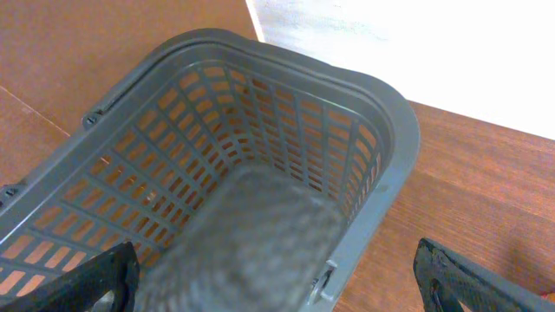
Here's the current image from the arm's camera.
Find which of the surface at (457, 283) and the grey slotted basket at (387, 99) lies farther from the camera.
The grey slotted basket at (387, 99), by depth.
